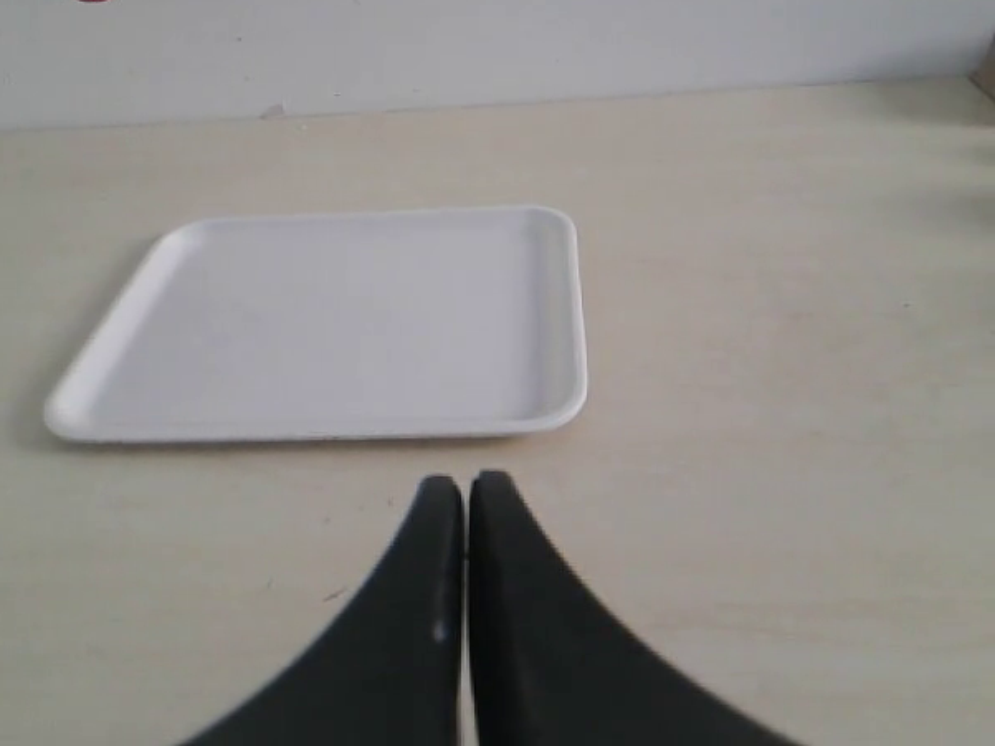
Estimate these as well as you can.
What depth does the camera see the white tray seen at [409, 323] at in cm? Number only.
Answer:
43.9
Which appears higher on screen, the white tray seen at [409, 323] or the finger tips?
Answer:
The white tray seen at [409, 323]
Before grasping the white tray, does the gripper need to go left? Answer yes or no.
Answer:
Yes
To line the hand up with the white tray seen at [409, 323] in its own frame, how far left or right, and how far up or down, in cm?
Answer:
left 2.6 and down 8.5
